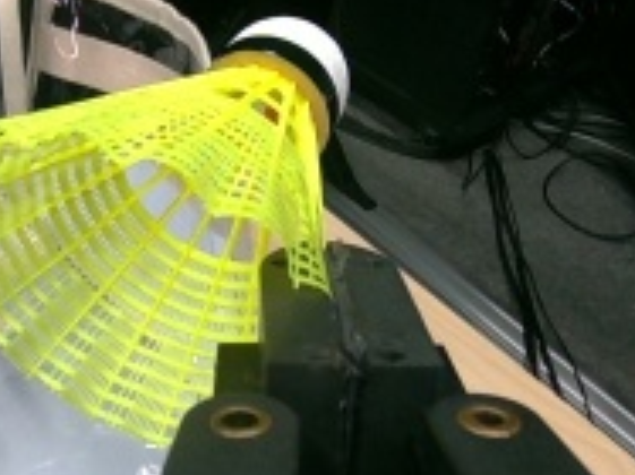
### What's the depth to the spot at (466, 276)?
approximately 1.49 metres

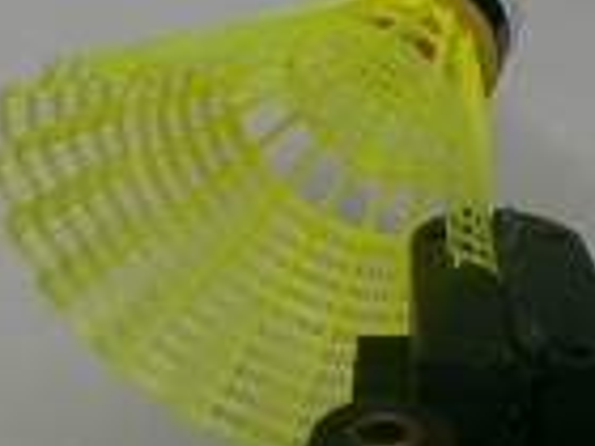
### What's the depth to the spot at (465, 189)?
approximately 0.11 metres

